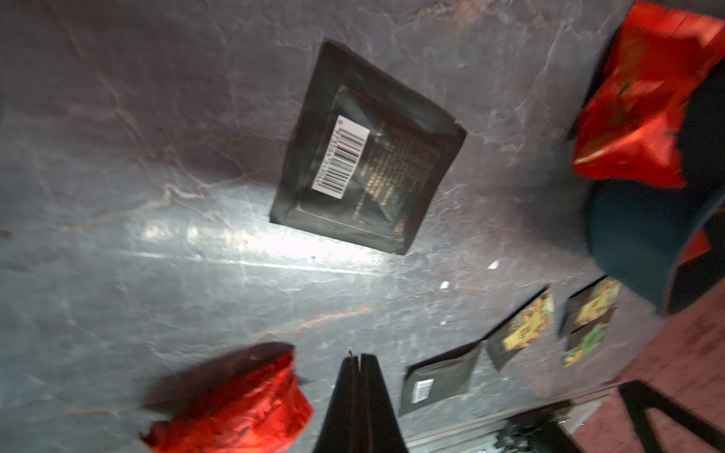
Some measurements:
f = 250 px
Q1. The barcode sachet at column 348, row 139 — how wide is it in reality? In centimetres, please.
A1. Roughly 1.7 centimeters.

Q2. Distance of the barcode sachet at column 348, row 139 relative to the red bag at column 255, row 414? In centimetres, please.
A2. Just about 15.2 centimeters.

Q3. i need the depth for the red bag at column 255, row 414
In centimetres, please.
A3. The red bag at column 255, row 414 sits about 14.5 centimeters away.

